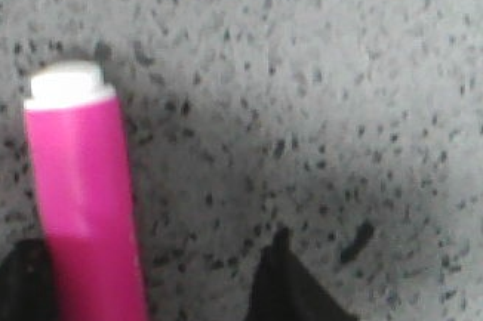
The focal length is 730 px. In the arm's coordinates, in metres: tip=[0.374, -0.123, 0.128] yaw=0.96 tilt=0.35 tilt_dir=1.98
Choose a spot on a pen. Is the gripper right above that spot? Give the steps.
Pen: pixel (94, 269)
Spot straight below the gripper: (150, 297)
Offset right in the image ~ -0.010 m
Offset up in the image ~ 0.006 m
Image right, in the arm's axes = (cos(yaw), sin(yaw)) = (cos(0.96), sin(0.96)) = (0.574, 0.819)
Image up, in the arm's axes = (-sin(yaw), cos(yaw)) = (-0.819, 0.574)
Move = offset right * image right + offset up * image up = -0.010 * (0.574, 0.819) + 0.006 * (-0.819, 0.574) = (-0.011, -0.005) m
New position = tip + move = (0.374, -0.123) + (-0.011, -0.005) = (0.363, -0.128) m
Distance to move = sqrt((-0.011)**2 + (-0.005)**2) = 0.012 m
Lined up (within 0.02 m)? 0.012 < 0.02, so yes
